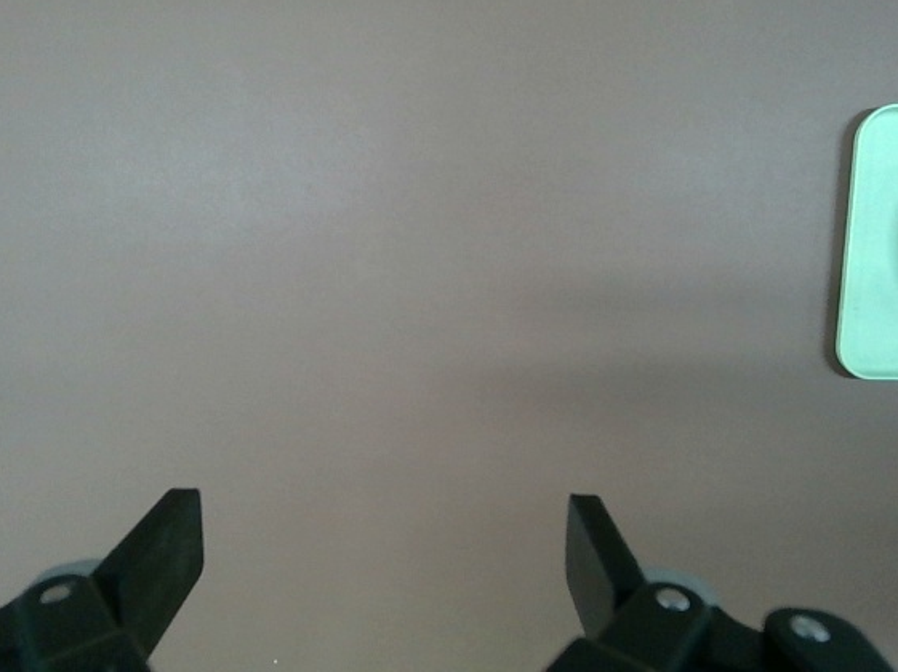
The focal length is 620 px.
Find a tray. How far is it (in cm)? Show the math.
Position in the image: (885, 239)
Opposite edges: (882, 108), (882, 380)
Span in pixels = 380 - 108 = 272 px
Actual span ≈ 26.5 cm
Depth = focal length · actual span / span in pixels = 620 · 26.5 / 272 = 60.4 cm
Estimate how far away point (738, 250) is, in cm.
60.7
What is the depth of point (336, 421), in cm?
62.8
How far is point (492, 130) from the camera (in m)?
0.599
